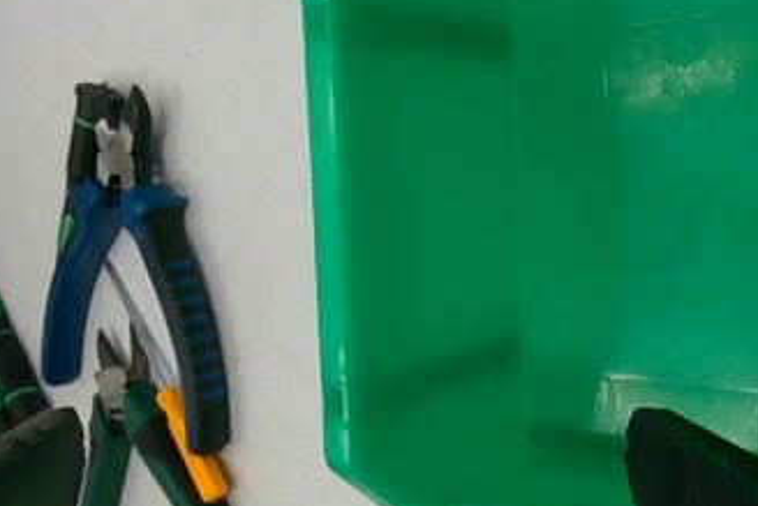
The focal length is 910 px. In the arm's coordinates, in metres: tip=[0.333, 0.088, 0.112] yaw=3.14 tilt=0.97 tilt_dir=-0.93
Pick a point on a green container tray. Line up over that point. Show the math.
Green container tray: at (699, 26)
Spot straight below the gripper: (657, 330)
Error right in the picture ≈ 0.009 m
Error up in the picture ≈ 0.077 m
Picture right, in the arm's axes = (cos(yaw), sin(yaw)) = (cos(3.14), sin(3.14)) = (-1.000, 0.002)
Picture up, in the arm's axes = (-sin(yaw), cos(yaw)) = (-0.002, -1.000)
Move = error right · picture right + error up · picture up = 0.009 · (-1.000, 0.002) + 0.077 · (-0.002, -1.000) = (-0.009, -0.077) m
Target = tip + move = (0.333, 0.088) + (-0.009, -0.077) = (0.324, 0.011) m
Distance to move = √((-0.009)² + (-0.077)²) = 0.078 m
Already lined up (within 0.02 m)? 0.078 ≥ 0.02, so no
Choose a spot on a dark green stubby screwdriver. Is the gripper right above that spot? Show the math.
Dark green stubby screwdriver: at (10, 361)
Spot straight below the gripper: (657, 330)
Error right in the picture ≈ -0.325 m
Error up in the picture ≈ -0.049 m
Picture right, in the arm's axes = (cos(yaw), sin(yaw)) = (cos(3.14), sin(3.14)) = (-1.000, 0.002)
Picture up, in the arm's axes = (-sin(yaw), cos(yaw)) = (-0.002, -1.000)
Move = error right · picture right + error up · picture up = -0.325 · (-1.000, 0.002) + (-0.049) · (-0.002, -1.000) = (0.325, 0.048) m
Target = tip + move = (0.333, 0.088) + (0.325, 0.048) = (0.658, 0.136) m
Distance to move = √(0.325² + 0.048²) = 0.329 m
Lined up (within 0.02 m)? 0.329 ≥ 0.02, so no
